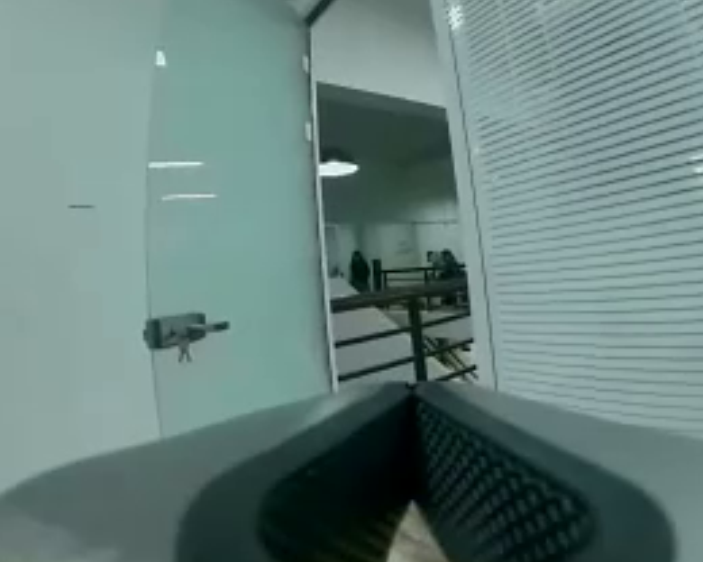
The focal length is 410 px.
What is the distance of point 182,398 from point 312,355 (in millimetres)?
684

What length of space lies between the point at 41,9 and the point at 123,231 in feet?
3.106

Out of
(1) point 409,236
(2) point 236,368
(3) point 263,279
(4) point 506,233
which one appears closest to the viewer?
(4) point 506,233

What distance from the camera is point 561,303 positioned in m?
0.829

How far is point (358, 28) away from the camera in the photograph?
6.642ft

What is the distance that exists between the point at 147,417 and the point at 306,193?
1064 mm

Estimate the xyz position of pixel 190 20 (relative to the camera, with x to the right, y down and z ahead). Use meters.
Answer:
(-0.507, -0.751, 1.020)

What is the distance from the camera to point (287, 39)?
60.54 inches

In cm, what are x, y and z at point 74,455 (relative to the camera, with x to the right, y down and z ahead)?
(-97.5, 66.2, 134.4)

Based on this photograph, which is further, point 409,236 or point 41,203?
point 409,236

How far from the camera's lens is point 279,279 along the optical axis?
1.464 meters

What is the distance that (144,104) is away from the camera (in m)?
1.417

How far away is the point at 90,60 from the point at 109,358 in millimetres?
1114

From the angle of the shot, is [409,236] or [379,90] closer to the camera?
[379,90]

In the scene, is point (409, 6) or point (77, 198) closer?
point (77, 198)

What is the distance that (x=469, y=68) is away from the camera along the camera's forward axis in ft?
2.979

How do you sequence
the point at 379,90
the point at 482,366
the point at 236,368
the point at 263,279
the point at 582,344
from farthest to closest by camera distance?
the point at 379,90, the point at 263,279, the point at 236,368, the point at 482,366, the point at 582,344

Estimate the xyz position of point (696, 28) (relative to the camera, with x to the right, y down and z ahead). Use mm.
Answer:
(617, -414, 480)

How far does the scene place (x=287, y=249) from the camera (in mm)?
1515

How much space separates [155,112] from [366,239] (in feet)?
10.226

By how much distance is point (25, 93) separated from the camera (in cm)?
118.9

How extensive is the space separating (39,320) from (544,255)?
1571 mm

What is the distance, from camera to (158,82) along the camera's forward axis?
94.2 centimetres
